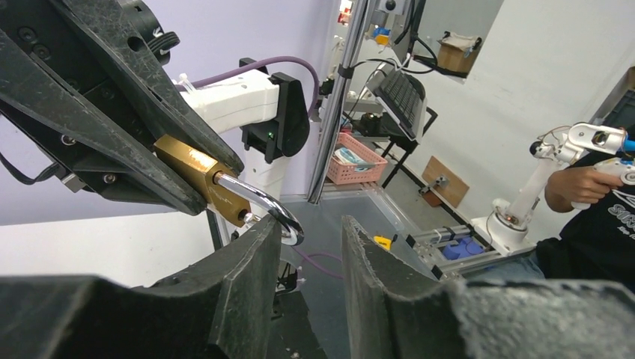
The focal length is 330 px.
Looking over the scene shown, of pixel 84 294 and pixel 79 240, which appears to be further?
pixel 79 240

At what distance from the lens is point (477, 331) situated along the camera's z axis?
31mm

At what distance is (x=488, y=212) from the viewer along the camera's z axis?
237.4 cm

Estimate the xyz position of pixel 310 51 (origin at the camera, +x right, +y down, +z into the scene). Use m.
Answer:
(-0.030, -0.340, 0.840)

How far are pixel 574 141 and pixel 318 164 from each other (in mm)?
637

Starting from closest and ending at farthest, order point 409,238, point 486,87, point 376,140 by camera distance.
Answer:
point 409,238
point 376,140
point 486,87

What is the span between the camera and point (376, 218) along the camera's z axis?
100.2 centimetres

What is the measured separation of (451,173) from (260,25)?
227.5 centimetres

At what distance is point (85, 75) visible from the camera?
0.545 feet

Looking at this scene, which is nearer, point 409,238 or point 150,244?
point 150,244

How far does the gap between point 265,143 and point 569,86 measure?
213.1cm

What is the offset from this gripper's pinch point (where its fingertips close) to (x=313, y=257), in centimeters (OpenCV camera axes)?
(-1.6, 16.8, 65.3)

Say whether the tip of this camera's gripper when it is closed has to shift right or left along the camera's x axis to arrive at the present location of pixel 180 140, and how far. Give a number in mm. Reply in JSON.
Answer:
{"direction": "left", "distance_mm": 67}

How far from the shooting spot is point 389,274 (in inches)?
3.13

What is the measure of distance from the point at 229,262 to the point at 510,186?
2.506 m

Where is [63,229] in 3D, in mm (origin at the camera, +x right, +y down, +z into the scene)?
(-559, 100, 694)

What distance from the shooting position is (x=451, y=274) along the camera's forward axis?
0.853 metres

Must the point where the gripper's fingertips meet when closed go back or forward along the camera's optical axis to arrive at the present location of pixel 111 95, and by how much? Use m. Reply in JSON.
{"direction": "forward", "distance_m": 0.025}

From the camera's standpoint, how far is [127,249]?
2.272ft

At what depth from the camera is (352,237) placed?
0.110m

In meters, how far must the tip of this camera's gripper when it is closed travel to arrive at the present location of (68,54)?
0.146

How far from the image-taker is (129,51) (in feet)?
0.517

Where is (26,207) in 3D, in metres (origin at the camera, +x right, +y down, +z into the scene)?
(-0.642, 0.053, 0.699)

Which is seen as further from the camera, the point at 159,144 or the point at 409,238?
the point at 409,238

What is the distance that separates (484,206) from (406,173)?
86.2 centimetres

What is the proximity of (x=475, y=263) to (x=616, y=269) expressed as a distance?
0.334m

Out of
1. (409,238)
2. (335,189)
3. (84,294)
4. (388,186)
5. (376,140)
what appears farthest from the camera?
(388,186)
